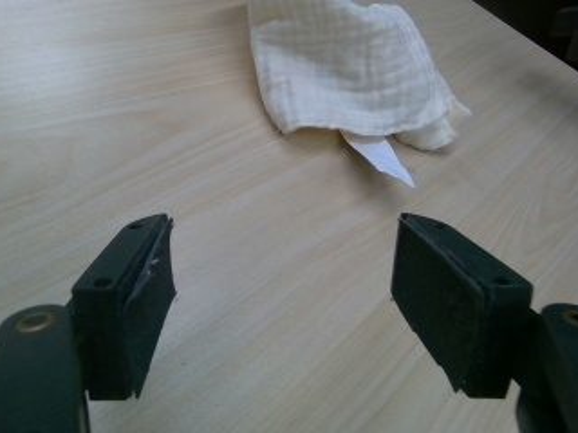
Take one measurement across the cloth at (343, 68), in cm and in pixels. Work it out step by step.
Actual span ~ 12.9 cm
Opposite edges: (256, 59), (443, 80)
Apparent span = sqrt((443 - 256)**2 + (80 - 59)**2) = 188 px
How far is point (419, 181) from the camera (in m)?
0.246
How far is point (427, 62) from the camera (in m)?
0.253
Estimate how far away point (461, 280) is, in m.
0.073
